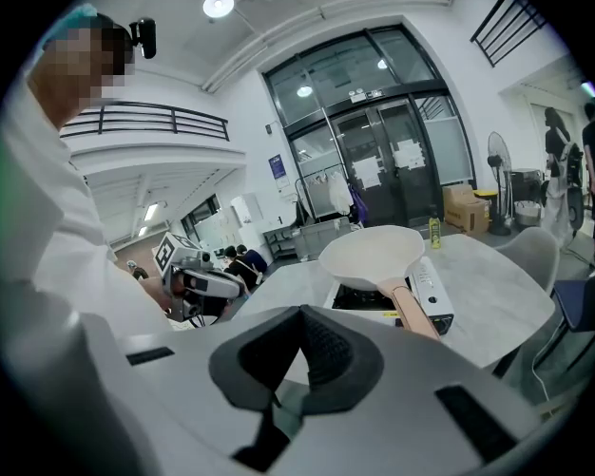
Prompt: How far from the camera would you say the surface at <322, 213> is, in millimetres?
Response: 3020 mm

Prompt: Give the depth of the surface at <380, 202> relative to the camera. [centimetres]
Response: 248.0 cm

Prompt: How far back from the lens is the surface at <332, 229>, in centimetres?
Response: 232.0 cm

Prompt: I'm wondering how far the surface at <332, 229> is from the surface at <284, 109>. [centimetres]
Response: 287.9 cm

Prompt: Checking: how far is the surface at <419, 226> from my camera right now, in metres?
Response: 2.270 m

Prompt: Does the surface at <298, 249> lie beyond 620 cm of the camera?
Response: No

